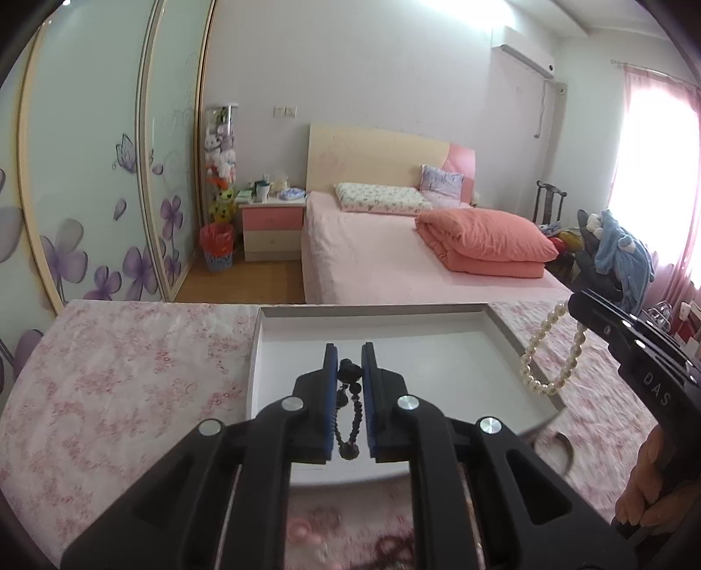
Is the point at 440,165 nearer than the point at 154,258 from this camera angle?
No

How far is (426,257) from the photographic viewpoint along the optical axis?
1.302 m

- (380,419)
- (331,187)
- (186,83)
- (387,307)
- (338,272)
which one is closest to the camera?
(380,419)

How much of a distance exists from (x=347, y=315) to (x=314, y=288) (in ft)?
2.976

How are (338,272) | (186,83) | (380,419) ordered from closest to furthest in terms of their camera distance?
(380,419)
(338,272)
(186,83)

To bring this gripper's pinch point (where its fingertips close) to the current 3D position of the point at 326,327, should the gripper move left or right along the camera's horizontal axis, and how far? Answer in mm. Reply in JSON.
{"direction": "left", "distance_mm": 28}

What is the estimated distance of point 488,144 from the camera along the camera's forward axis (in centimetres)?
212.1

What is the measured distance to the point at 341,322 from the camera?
338 mm

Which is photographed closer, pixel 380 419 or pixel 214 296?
pixel 380 419

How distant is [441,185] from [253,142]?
5.119 ft

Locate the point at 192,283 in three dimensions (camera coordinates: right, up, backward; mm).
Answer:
(-1083, 22, -1644)

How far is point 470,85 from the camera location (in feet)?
5.791

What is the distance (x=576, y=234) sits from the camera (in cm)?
166.1

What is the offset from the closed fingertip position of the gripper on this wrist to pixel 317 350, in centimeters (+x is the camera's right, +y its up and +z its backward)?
(-3.7, -4.1, -17.8)

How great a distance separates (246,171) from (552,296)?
2266 millimetres

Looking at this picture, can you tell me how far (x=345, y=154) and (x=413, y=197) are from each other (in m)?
0.625

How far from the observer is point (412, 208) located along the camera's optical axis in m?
1.764

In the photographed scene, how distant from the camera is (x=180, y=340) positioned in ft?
0.946

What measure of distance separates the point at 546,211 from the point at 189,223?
3.185 metres

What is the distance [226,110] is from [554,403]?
2165 mm

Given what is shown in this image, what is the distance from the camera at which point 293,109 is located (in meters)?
1.717

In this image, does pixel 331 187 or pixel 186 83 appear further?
pixel 331 187

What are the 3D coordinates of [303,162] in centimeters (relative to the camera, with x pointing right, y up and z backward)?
(-36.3, 98.6, -197.0)

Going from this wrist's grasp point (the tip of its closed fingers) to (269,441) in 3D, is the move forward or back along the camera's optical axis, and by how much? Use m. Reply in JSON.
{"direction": "back", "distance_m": 0.073}

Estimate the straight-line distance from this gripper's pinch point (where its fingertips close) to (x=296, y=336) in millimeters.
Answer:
203

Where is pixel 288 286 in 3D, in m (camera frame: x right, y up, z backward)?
(-0.400, -0.004, -1.731)

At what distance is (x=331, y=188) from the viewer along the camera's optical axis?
204.6 cm
